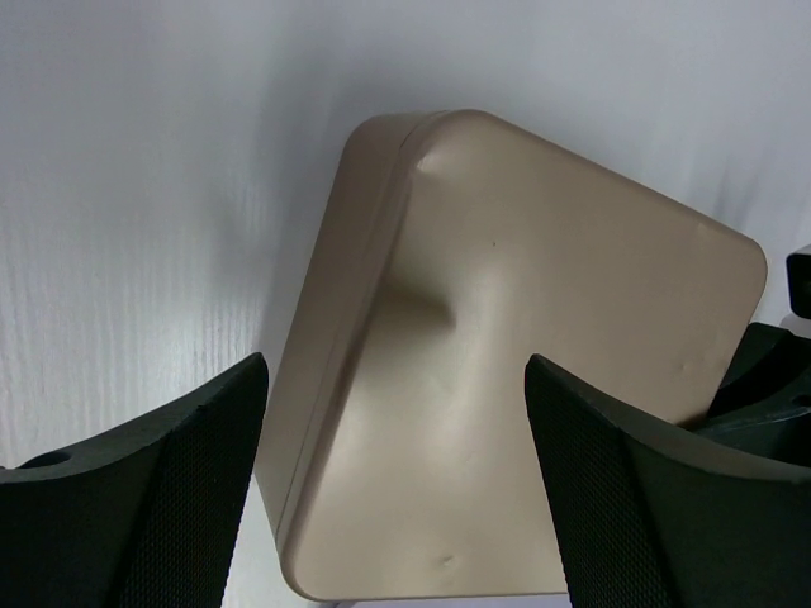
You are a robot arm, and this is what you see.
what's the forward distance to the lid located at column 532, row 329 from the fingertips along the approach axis ~2.6 cm
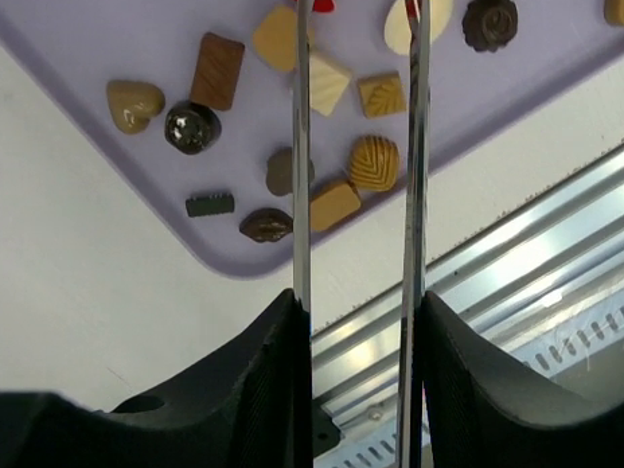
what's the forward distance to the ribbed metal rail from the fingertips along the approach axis ~12.9 cm
